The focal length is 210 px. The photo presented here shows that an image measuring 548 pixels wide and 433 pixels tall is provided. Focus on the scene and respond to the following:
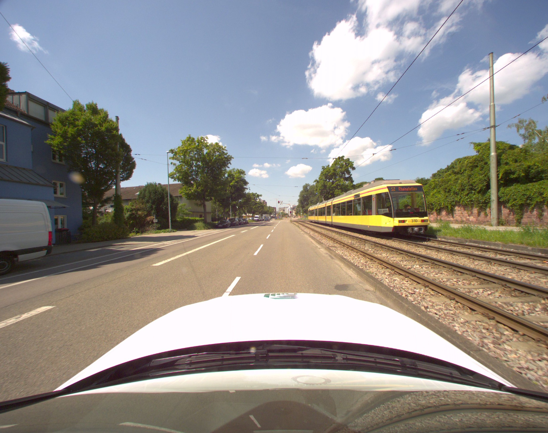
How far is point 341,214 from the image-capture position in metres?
19.4

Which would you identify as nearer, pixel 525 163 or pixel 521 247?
pixel 521 247

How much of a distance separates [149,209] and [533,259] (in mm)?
31909

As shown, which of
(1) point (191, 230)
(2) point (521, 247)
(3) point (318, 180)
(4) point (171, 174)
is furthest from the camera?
(3) point (318, 180)

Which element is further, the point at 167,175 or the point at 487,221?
the point at 167,175

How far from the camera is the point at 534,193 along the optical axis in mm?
12041

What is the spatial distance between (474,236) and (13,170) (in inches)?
1017

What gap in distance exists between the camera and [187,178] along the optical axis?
31696 mm

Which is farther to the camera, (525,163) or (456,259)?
(525,163)

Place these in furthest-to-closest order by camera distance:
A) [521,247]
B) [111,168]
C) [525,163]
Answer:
[111,168] > [525,163] > [521,247]

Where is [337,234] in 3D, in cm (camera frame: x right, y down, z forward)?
(460, 149, 1578)

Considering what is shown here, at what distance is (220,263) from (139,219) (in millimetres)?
28434

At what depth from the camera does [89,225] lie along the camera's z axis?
18022 millimetres

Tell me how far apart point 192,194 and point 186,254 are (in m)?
24.8

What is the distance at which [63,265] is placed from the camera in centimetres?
853

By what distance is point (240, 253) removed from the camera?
28.3ft

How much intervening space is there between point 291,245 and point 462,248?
23.6 feet

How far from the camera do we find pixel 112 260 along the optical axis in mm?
8485

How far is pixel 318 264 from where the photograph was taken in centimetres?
630

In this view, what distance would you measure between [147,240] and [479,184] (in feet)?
85.1

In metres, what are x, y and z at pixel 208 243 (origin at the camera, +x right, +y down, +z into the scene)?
(-4.15, 1.65, 12.34)

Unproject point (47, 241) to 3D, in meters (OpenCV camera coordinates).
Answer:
(-9.48, 1.08, 8.42)

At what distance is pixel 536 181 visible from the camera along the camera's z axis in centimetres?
1227
